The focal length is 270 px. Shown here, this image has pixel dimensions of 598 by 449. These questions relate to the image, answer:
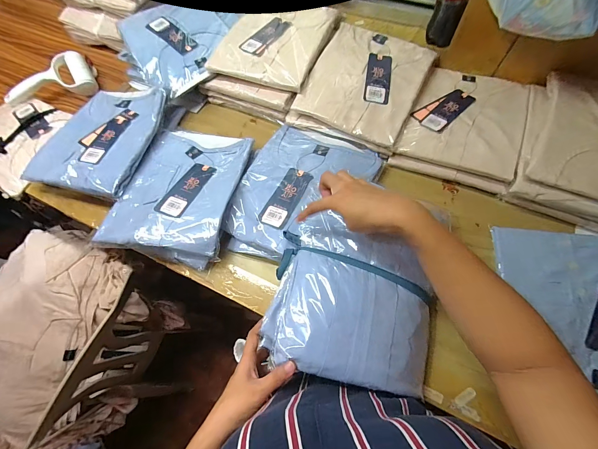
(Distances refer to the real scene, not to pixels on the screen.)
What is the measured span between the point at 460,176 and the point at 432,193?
2.15 inches

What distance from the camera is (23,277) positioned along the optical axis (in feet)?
2.236

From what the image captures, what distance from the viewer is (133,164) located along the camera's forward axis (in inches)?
20.05

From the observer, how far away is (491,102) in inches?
20.32

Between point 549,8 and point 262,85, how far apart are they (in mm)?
446

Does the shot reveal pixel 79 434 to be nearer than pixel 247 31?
No

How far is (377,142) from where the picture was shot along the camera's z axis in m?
0.499

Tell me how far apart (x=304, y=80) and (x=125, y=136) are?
36.4 centimetres

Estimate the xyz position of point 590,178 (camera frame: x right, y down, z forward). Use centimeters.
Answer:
(43.0, -6.8, 40.5)

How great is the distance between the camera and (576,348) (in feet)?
1.220

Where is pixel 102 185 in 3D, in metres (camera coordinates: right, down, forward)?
(-0.355, -0.070, 0.495)

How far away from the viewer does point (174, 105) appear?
61.2 cm

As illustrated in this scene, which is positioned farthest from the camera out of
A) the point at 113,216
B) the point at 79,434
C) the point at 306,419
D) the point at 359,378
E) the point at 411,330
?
the point at 79,434

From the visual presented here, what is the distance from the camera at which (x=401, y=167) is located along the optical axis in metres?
0.520

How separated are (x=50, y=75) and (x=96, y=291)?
521 millimetres

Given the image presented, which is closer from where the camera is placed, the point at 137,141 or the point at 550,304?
the point at 550,304

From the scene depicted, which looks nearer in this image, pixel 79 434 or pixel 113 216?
pixel 113 216

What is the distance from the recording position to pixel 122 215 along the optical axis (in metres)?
0.464

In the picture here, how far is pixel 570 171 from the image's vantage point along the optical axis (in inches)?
16.20

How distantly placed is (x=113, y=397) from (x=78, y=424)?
0.088 m

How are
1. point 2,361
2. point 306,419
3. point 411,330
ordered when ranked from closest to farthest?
point 306,419
point 411,330
point 2,361

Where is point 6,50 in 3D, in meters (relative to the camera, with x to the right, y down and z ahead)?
(-0.841, -0.500, 0.789)

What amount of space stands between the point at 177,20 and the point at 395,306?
729 millimetres
